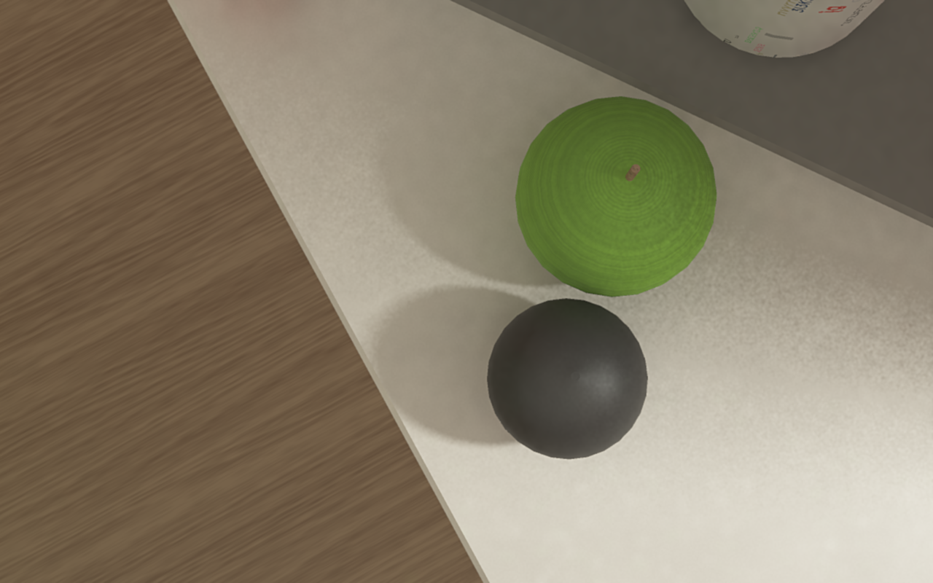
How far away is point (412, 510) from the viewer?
3.532 feet

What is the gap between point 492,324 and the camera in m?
0.34

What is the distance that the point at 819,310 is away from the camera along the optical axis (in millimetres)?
339

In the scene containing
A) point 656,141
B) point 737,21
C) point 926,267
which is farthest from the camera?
point 926,267

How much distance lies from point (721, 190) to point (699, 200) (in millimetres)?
55

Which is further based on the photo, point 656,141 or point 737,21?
point 737,21

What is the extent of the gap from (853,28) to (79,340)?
0.96m

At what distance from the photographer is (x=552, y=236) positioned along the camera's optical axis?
29.6 cm

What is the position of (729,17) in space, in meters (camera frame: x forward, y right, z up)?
(0.318, 0.084, 0.088)

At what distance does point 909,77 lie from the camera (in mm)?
340

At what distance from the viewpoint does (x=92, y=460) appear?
1082mm

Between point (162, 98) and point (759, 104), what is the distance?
36.12 inches

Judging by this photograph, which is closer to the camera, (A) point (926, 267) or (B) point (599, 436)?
(B) point (599, 436)

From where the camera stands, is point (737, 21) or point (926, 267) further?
point (926, 267)

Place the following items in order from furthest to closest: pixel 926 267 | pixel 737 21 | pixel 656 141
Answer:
pixel 926 267 > pixel 737 21 > pixel 656 141

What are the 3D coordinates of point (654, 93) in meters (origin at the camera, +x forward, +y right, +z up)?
(0.345, 0.065, 0.068)

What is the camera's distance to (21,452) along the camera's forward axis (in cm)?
108.3

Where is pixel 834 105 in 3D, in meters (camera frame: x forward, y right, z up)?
(0.339, 0.125, 0.063)

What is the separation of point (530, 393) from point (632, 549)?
78mm

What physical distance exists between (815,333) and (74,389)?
93.5 cm

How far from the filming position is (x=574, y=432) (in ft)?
0.95

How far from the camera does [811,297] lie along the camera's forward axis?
340 millimetres

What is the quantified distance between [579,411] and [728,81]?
0.13 meters
